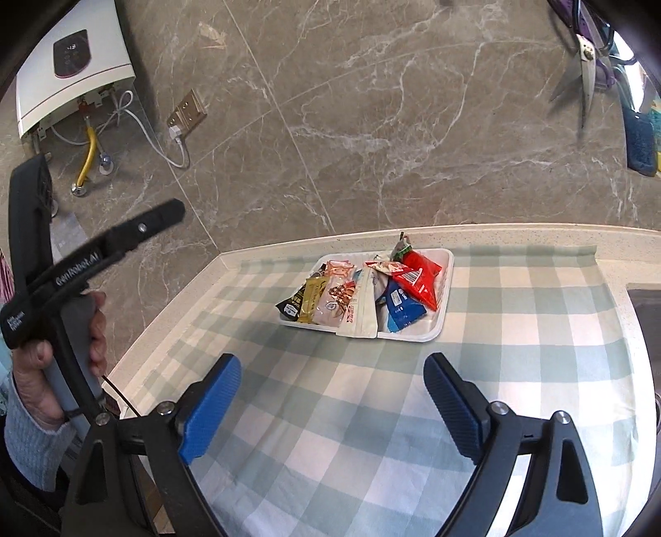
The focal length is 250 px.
Q: What's the camera's distance to the checked cloth at <516, 331>?
A: 10.2 inches
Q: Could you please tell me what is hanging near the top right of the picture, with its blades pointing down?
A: It is a pair of scissors.
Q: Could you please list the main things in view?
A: Tray, snack packets, checked cloth, scissors, wall-mounted unit, socket, gripper
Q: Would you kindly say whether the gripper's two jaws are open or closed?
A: The gripper's jaws are open.
Q: From this vantage point, how far off is the spot at <272, 109>?
A: 15.1 inches
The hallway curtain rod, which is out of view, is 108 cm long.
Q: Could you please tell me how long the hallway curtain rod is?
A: The hallway curtain rod is 108 cm long.
